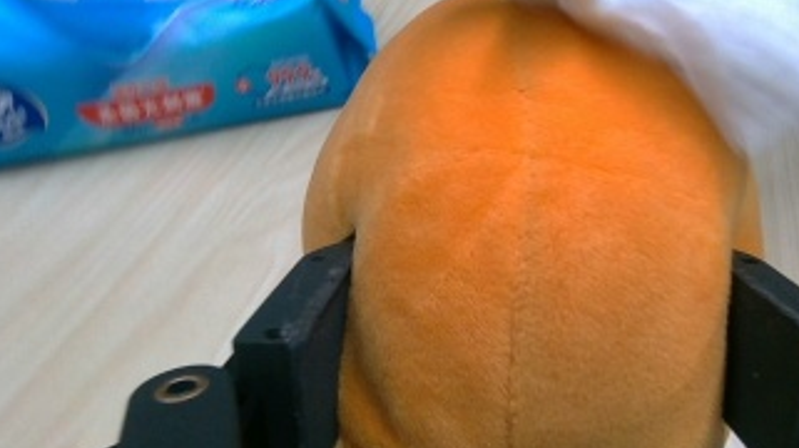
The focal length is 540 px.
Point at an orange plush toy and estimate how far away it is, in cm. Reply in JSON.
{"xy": [528, 252], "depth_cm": 7.0}
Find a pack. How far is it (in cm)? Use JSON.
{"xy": [138, 56], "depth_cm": 23.9}
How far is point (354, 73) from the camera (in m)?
0.282
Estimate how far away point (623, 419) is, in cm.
7.0
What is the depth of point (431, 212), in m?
0.075
